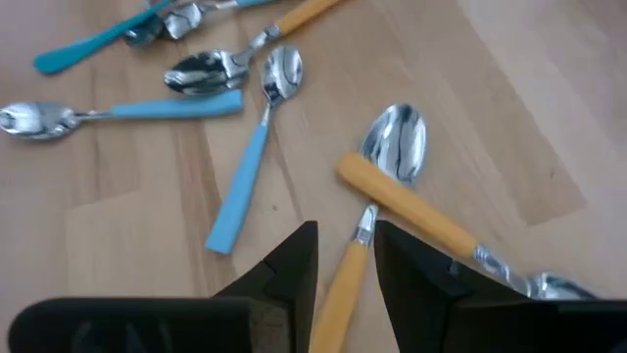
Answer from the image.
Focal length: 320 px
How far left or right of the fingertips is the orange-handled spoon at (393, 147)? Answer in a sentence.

Measured sideways from the fingers, the position of the orange-handled spoon at (393, 147) is 3.8 centimetres right.

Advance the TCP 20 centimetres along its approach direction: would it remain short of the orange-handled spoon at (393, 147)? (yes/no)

No.

